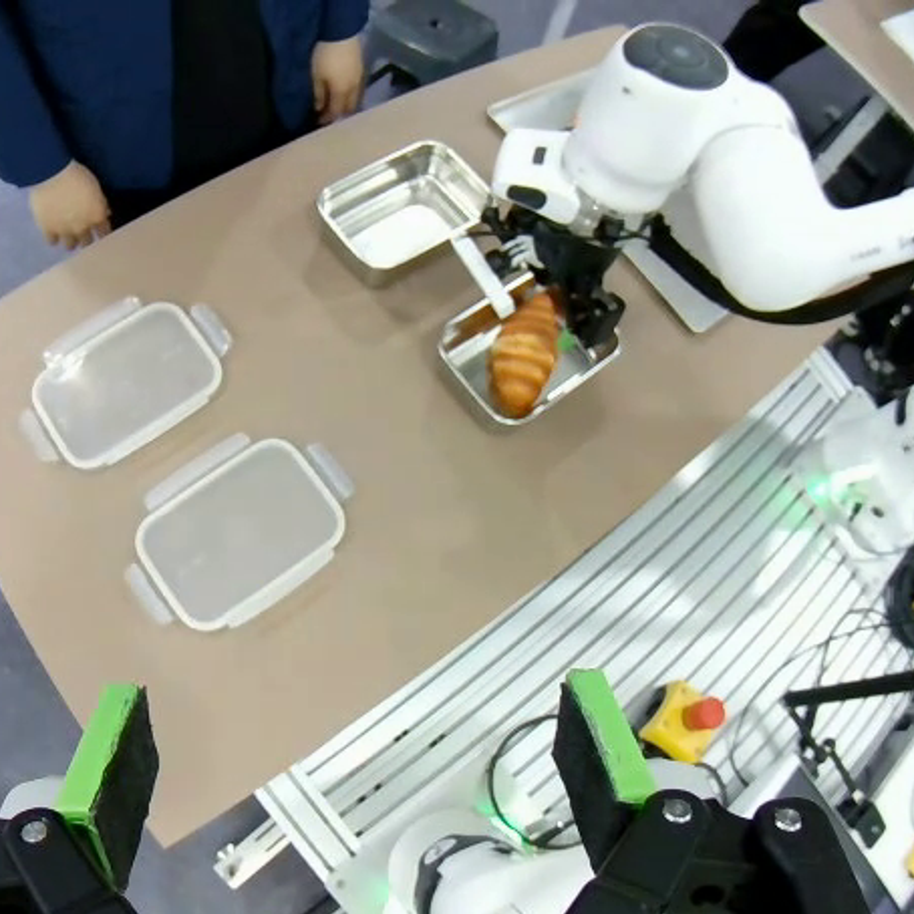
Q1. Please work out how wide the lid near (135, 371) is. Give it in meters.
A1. 0.215 meters

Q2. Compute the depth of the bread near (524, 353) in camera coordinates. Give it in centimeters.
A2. 73.2 centimeters

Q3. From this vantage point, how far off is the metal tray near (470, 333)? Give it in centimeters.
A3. 75.8 centimeters

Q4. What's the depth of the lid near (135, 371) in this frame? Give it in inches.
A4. 28.9 inches

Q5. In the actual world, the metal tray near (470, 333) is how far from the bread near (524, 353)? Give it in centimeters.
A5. 6.4 centimeters

